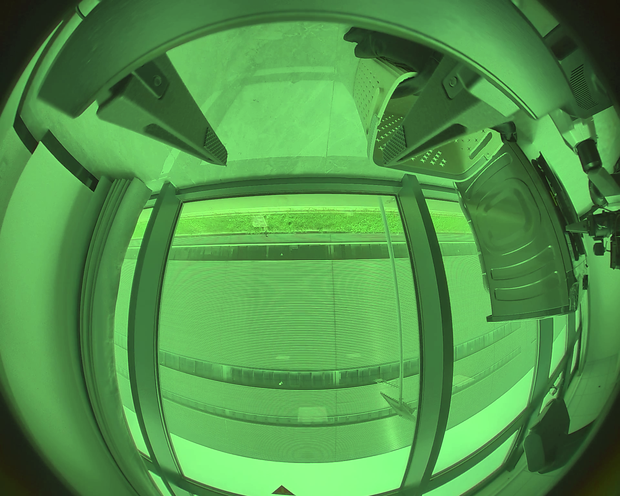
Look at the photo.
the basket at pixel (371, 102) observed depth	30 centimeters
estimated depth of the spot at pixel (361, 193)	96 centimeters
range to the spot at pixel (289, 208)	94 centimeters
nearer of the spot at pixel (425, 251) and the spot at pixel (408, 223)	the spot at pixel (425, 251)
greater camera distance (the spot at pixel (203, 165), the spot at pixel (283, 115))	the spot at pixel (203, 165)
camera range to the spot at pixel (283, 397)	60 centimeters
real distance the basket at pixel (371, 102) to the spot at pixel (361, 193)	69 centimeters
